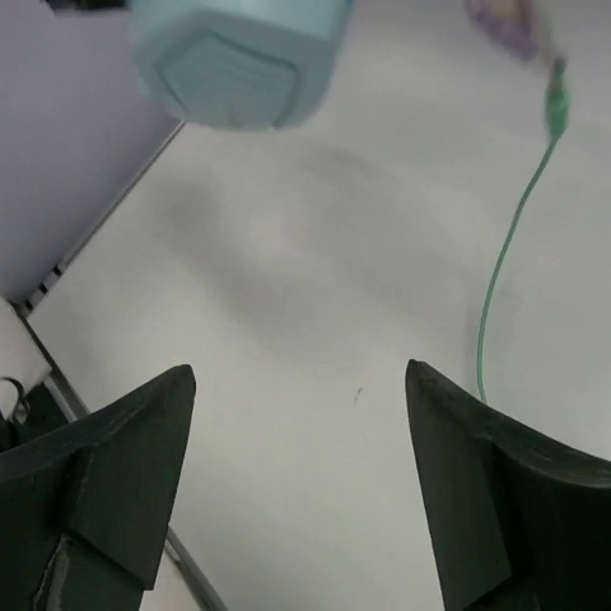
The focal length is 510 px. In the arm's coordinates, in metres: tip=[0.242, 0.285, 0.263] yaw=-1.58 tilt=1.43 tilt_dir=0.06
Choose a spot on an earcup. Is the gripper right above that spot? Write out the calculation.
Earcup: pixel (241, 57)
Where the gripper would land: (463, 499)
Error right in the image ≈ -0.019 m
Error up in the image ≈ 0.141 m
Image right, in the arm's axes = (cos(yaw), sin(yaw)) = (cos(-1.58), sin(-1.58)) = (-0.009, -1.000)
Image up, in the arm's axes = (-sin(yaw), cos(yaw)) = (1.000, -0.009)
Move = error right × image right + error up × image up = -0.019 × (-0.009, -1.000) + 0.141 × (1.000, -0.009) = (0.141, 0.018) m
Target = tip + move = (0.242, 0.285) + (0.141, 0.018) = (0.383, 0.303) m
Distance to move = √(0.141² + 0.018²) = 0.142 m
Lined up (within 0.02 m)? 0.142 ≥ 0.02, so no
